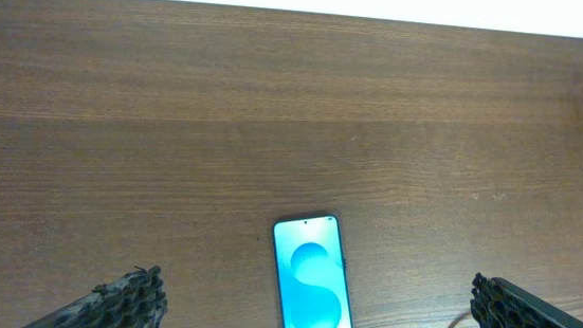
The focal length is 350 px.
Q: What lateral offset separates the phone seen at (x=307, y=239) from the gripper's fingertips in cm? Leave out the unit. Positive means left.
A: 2.0
